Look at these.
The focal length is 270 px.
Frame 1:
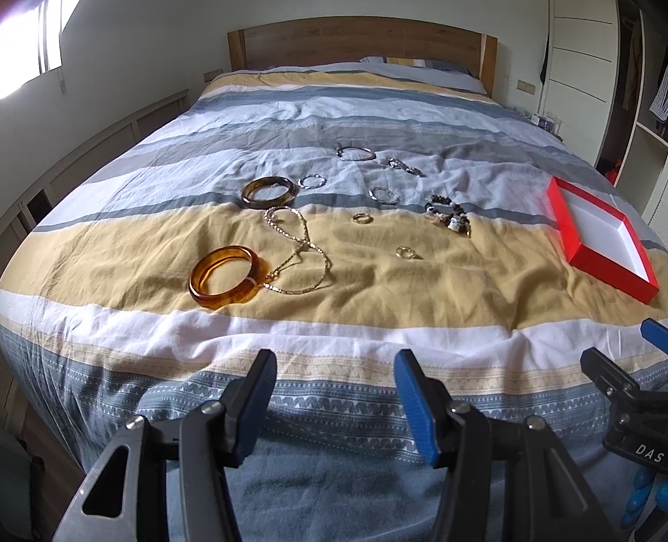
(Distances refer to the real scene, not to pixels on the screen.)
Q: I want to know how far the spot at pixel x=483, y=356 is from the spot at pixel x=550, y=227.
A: About 11 in.
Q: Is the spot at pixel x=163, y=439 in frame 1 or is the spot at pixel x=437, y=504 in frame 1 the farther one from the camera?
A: The spot at pixel x=437, y=504 in frame 1.
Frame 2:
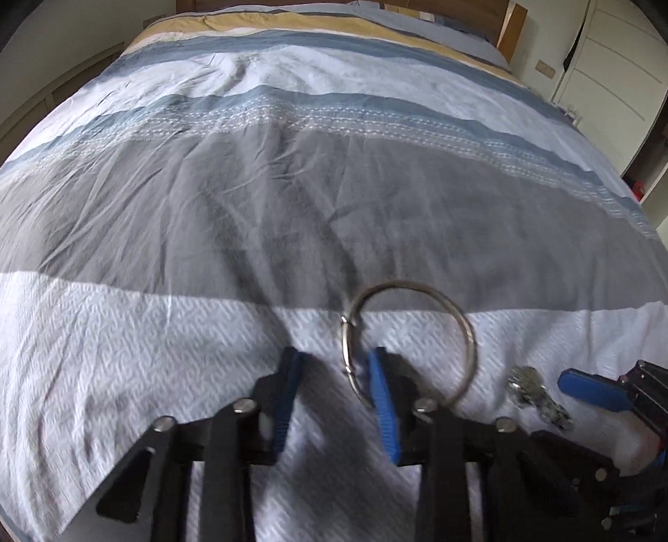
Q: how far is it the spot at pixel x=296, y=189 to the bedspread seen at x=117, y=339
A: About 5 in.
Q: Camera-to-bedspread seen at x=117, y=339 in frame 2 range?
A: About 4 in.
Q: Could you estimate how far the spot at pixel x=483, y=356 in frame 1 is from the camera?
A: About 7 in.
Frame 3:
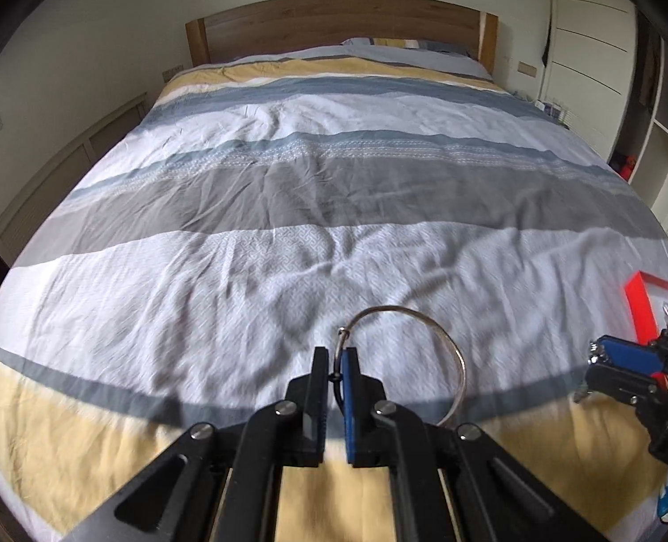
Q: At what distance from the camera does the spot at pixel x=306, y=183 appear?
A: About 13 in.
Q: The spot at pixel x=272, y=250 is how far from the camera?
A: About 10 in.
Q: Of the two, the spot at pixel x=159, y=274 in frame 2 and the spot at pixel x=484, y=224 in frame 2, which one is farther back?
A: The spot at pixel x=484, y=224 in frame 2.
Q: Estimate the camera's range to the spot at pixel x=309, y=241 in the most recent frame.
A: About 10 in.
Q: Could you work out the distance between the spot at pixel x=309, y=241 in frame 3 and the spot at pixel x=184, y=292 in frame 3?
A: About 5 in.
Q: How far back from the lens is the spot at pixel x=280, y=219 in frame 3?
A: About 11 in.
